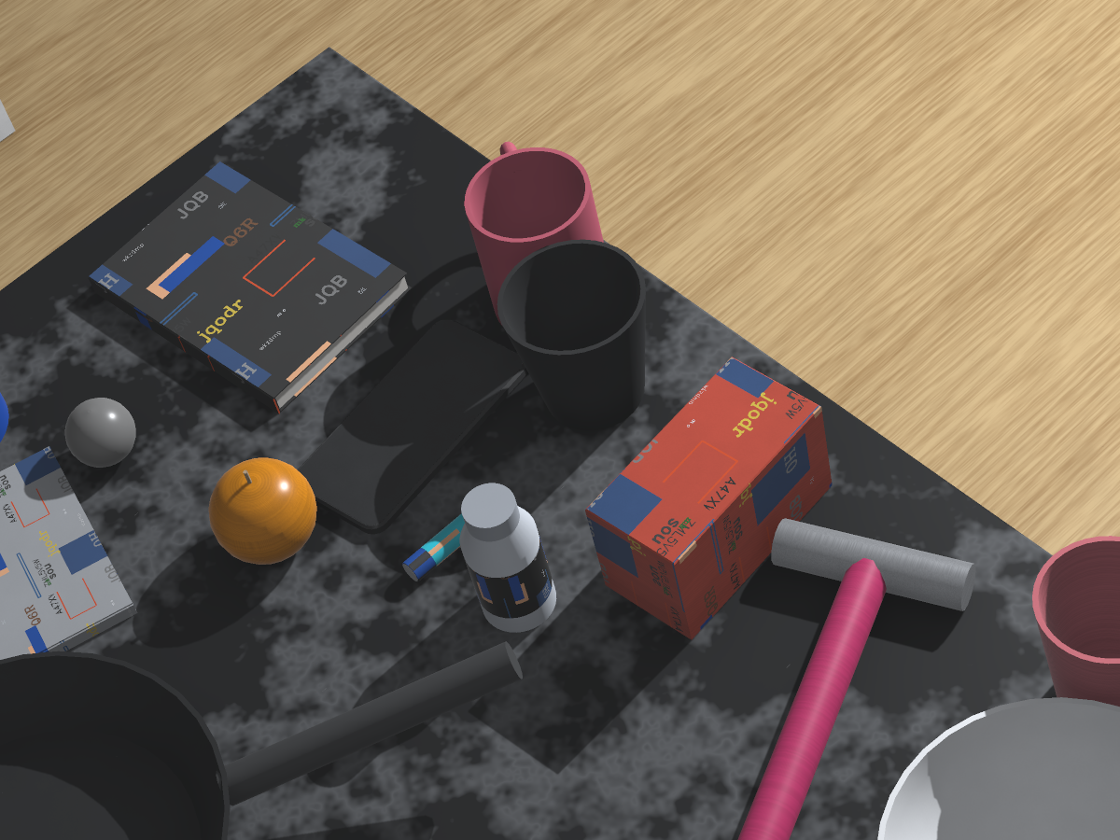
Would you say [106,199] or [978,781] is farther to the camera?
[106,199]

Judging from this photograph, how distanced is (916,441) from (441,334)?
1073mm

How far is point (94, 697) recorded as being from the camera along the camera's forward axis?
1403 millimetres

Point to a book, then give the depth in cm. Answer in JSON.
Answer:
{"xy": [250, 286], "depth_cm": 158.6}

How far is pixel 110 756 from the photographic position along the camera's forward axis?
4.592 ft

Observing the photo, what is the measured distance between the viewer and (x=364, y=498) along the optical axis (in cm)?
147.6

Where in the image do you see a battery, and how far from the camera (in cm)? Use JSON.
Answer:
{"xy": [435, 551], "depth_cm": 143.8}

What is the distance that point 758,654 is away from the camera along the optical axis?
137.4 centimetres

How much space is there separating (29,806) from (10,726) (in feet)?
0.17

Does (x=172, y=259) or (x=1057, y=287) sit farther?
(x=1057, y=287)

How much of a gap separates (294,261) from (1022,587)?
1.696 feet

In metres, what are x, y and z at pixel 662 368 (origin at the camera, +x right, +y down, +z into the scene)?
(0.062, -0.031, 1.509)

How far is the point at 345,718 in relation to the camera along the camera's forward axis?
132.4 centimetres

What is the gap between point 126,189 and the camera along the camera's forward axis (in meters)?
2.94

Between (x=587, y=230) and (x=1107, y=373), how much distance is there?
1183 mm

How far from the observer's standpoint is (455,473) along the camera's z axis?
1.49m

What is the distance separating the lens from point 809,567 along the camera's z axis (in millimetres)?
1385

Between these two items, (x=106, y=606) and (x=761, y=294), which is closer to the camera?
(x=106, y=606)

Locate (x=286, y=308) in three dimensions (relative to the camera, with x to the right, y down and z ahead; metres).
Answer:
(-0.173, -0.070, 1.569)
